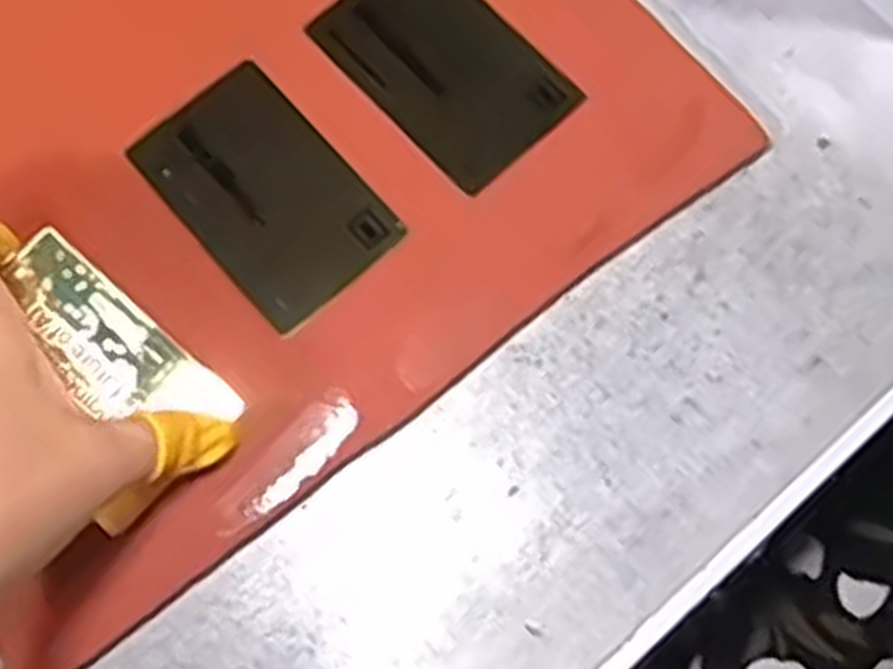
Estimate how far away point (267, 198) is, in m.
0.37
